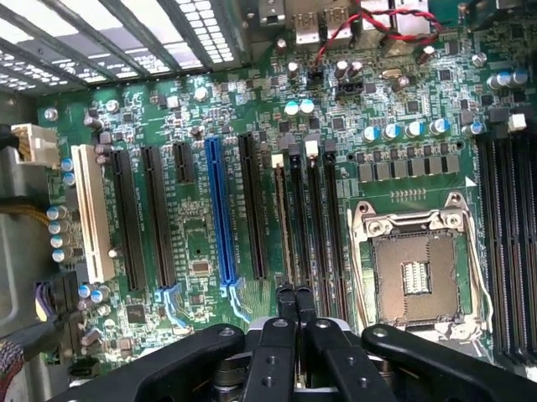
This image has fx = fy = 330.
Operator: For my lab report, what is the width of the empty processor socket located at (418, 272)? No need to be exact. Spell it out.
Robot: Five centimetres.
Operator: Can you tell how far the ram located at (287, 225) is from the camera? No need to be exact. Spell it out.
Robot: Twenty-one centimetres.
